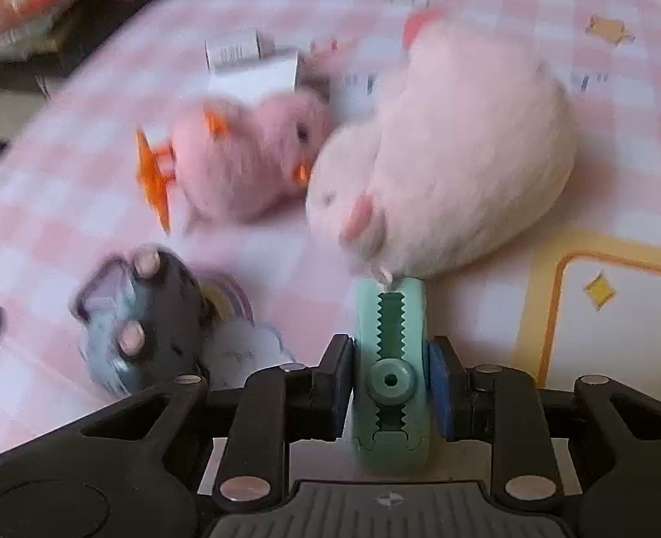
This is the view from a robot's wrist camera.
Q: Give me the depth of the surface at column 98, row 157. Answer in inches.
A: About 10.8 inches from the camera.
Q: Does the surface at column 39, row 477 or the surface at column 266, row 263 sit farther from the camera?
A: The surface at column 266, row 263.
Q: I wonder if the surface at column 376, row 349 is further away from the camera than the surface at column 659, row 182.
A: Nope
Q: hey which is further back, the surface at column 407, row 398 or the surface at column 387, row 302
A: The surface at column 387, row 302 is further away.
Q: I'm wondering how far the surface at column 266, row 263 is from the surface at column 98, row 157. Answer in inches.
A: Estimated: 5.8 inches.
